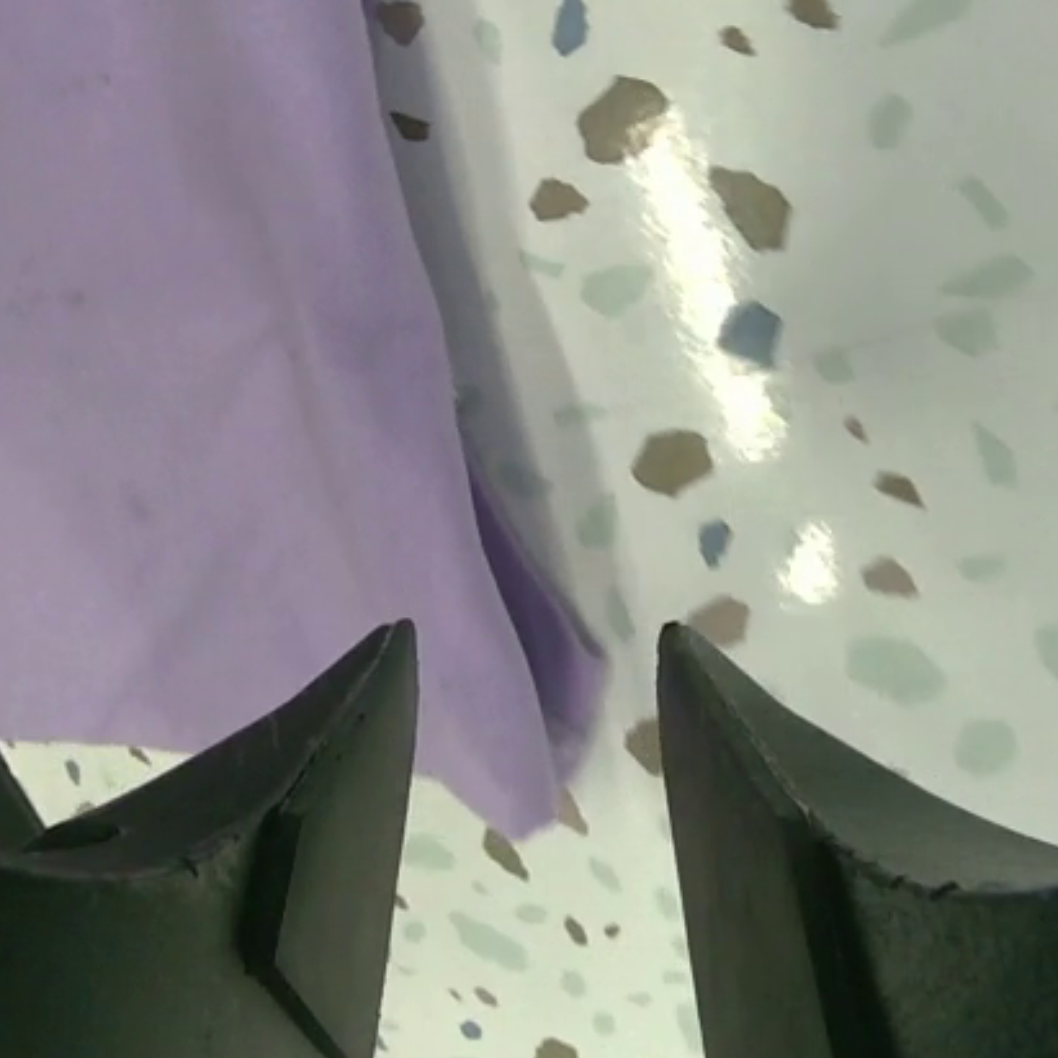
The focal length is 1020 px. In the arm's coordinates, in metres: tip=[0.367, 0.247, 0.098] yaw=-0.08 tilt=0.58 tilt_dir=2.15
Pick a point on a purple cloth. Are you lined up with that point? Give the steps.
Purple cloth: pixel (50, 202)
Spot straight below the gripper: (683, 457)
Error right in the image ~ -0.158 m
Error up in the image ~ 0.048 m
Image right, in the arm's axes = (cos(yaw), sin(yaw)) = (cos(-0.08), sin(-0.08)) = (0.997, -0.080)
Image up, in the arm's axes = (-sin(yaw), cos(yaw)) = (0.080, 0.997)
Move = error right * image right + error up * image up = -0.158 * (0.997, -0.080) + 0.048 * (0.080, 0.997) = (-0.154, 0.060) m
Goal = tip + move = (0.367, 0.247) + (-0.154, 0.060) = (0.213, 0.307) m
Length of the move = sqrt((-0.154)**2 + 0.060**2) = 0.165 m
Lined up (within 0.02 m)? 0.165 >= 0.02, so no
